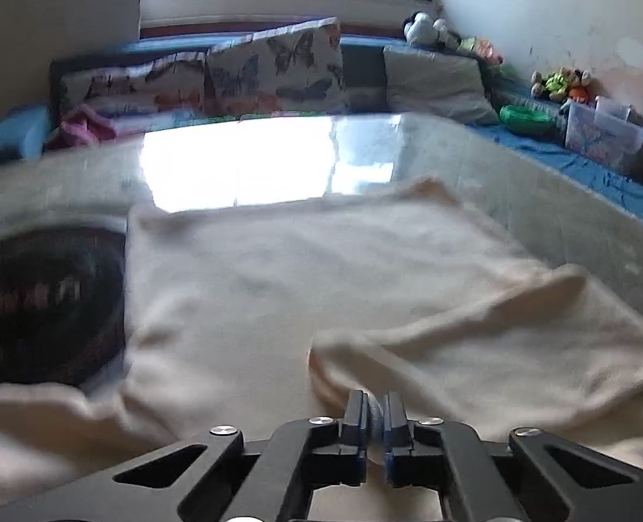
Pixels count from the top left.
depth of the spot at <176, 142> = 53.5 centimeters
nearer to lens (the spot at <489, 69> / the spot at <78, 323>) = the spot at <78, 323>
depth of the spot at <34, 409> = 17.0 centimeters
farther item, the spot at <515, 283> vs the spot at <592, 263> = the spot at <592, 263>
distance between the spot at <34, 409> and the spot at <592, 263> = 41.2 centimeters
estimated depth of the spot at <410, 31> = 222.8 centimeters
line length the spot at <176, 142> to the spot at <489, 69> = 229.1 centimeters
